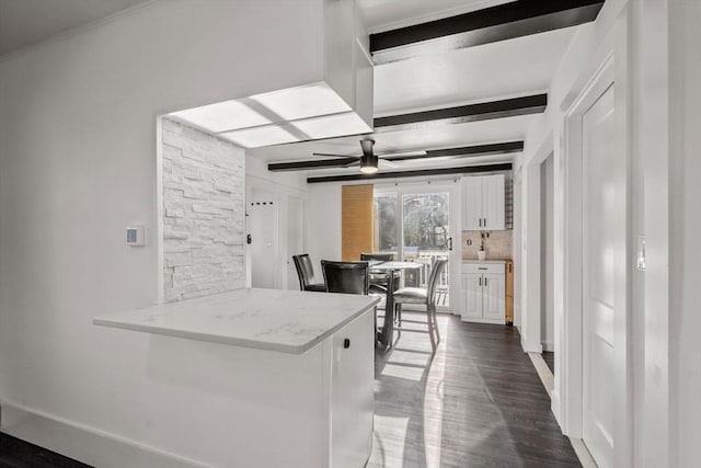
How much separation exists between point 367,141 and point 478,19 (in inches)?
68.9

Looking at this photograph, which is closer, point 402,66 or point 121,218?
point 121,218

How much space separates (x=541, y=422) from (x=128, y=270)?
274 centimetres

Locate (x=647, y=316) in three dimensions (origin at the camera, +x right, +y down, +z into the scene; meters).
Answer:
(0.96, 0.26, 1.03)

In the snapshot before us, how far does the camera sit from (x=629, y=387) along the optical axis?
45.0 inches

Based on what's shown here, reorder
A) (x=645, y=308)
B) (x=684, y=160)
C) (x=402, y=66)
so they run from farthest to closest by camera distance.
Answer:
1. (x=402, y=66)
2. (x=645, y=308)
3. (x=684, y=160)

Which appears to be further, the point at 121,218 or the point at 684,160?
the point at 121,218

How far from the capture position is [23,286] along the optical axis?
2.03 metres

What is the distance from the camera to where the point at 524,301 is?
12.1 feet

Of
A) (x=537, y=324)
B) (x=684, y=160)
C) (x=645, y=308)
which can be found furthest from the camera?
(x=537, y=324)

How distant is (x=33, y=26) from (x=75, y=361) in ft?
6.21

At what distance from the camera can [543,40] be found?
1.92 metres

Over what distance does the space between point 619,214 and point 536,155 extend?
2.12 meters

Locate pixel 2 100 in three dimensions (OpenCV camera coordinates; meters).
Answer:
(-2.28, -0.88, 2.11)

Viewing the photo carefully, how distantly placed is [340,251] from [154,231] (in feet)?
14.9

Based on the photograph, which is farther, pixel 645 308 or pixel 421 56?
pixel 421 56

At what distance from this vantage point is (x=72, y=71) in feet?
6.03

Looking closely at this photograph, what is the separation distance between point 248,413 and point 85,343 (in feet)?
3.68

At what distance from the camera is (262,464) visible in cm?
138

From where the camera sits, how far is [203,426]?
4.88 ft

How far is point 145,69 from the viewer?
1645mm

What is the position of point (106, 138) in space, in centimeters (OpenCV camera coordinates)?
(-133, -52, 175)

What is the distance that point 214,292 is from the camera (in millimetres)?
1863
